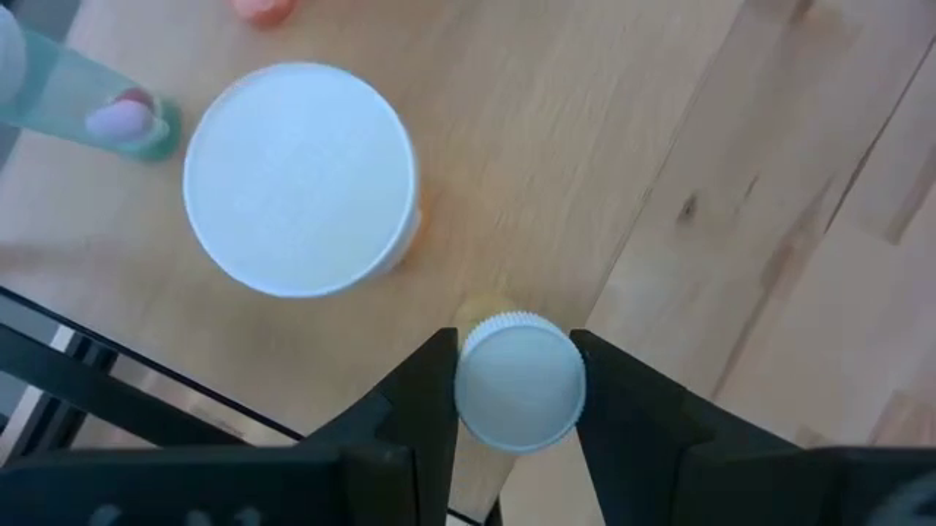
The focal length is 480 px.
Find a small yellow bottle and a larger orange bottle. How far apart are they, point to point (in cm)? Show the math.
Small yellow bottle: at (518, 383), depth ~ 8.8 cm
Larger orange bottle: at (300, 178), depth ~ 8.7 cm
Gap in the image plane ~ 5.5 cm
Depth gap = 8.8 - 8.7 = 0.1 cm
Straight-line distance = sqrt(gap in the image plane**2 + depth gap**2) = sqrt(5.5**2 + 0.1**2) = 5.5 cm
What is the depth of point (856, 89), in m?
0.295
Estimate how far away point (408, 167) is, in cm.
8.7
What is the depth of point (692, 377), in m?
0.298
